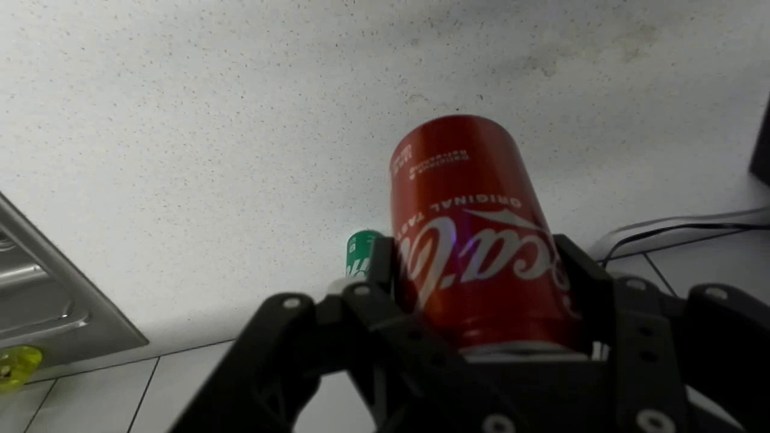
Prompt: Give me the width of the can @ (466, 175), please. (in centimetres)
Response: Just about 5.2 centimetres.

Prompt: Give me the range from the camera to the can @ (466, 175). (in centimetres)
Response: About 15.1 centimetres.

